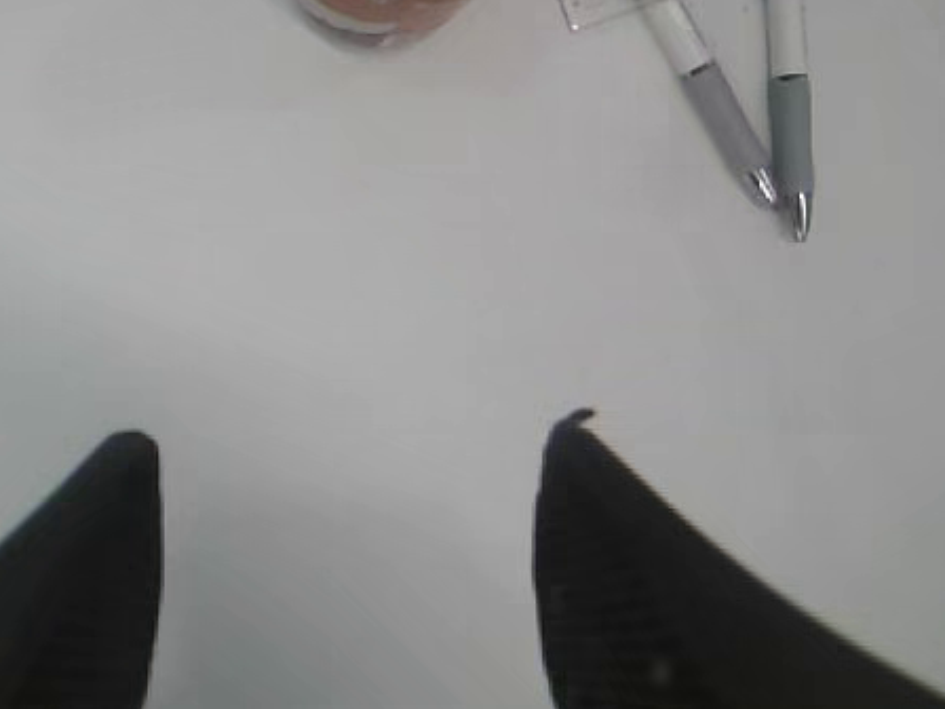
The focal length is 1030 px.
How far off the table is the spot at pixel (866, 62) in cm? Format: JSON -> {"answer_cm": 0.0}
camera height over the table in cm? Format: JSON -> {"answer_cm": 31.8}
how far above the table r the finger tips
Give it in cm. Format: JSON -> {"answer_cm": 19.9}
